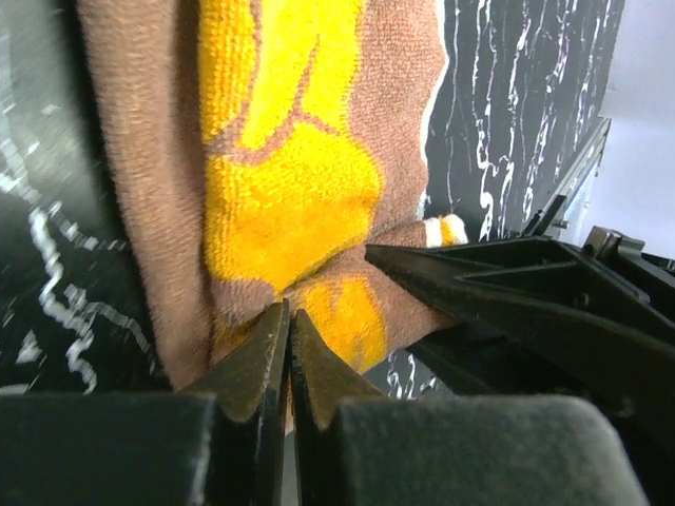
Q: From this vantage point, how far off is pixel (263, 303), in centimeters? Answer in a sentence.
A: Looking through the camera, pixel (263, 303) is about 13.7 centimeters away.
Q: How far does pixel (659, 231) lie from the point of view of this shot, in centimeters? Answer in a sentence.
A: The camera is separated from pixel (659, 231) by 73.2 centimeters.
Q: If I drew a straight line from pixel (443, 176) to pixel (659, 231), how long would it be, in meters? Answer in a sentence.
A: The actual distance between pixel (443, 176) and pixel (659, 231) is close to 0.633 meters.
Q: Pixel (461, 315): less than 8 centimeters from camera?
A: No
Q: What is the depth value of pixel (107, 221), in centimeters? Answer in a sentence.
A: The camera is separated from pixel (107, 221) by 10.5 centimeters.
